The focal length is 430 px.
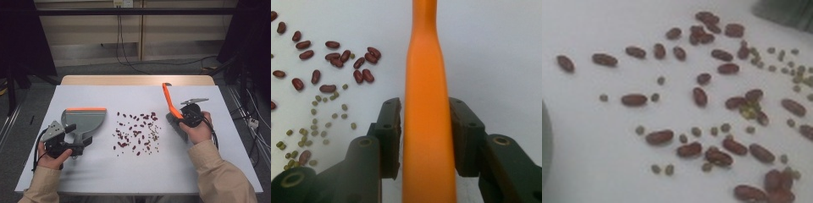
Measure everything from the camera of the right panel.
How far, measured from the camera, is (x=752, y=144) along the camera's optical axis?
26.1cm

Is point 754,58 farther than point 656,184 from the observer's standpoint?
Yes

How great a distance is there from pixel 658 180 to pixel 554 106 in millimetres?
77

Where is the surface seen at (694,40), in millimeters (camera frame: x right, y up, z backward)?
(12, 47, -348)

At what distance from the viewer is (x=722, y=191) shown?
0.230 meters

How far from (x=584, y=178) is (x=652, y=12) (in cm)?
20.4

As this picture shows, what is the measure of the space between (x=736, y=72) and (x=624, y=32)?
0.090 m

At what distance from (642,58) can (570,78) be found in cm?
6.2

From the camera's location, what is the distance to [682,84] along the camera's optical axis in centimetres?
30.1

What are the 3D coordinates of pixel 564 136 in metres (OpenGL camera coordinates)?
(-0.062, -0.019, -0.232)

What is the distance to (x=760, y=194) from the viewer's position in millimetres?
229

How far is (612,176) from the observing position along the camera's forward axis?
0.218 m

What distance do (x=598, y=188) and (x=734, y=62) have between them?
0.555ft

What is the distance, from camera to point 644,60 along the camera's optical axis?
31.4 centimetres

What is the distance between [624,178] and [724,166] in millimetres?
58

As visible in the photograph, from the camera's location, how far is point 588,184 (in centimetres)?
21.0

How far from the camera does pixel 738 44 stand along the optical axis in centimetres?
36.6

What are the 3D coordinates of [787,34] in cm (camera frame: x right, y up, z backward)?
(9.2, 5.7, -40.0)

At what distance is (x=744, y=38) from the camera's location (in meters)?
0.377
